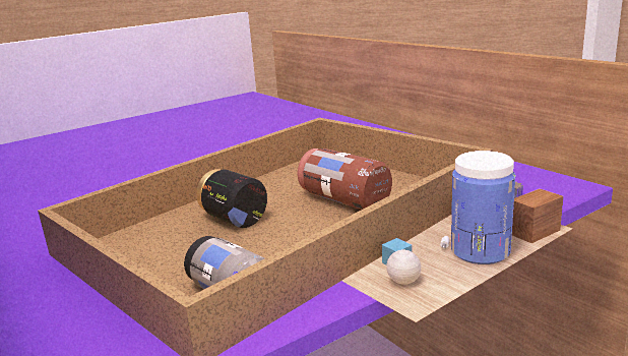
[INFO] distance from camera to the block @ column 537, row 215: 79.1 cm
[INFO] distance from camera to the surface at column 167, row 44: 169.0 cm
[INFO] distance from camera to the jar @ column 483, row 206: 72.3 cm
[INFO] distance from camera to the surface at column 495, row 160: 73.4 cm
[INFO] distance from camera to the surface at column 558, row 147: 114.6 cm
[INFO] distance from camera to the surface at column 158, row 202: 97.1 cm
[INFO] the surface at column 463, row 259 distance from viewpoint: 76.6 cm
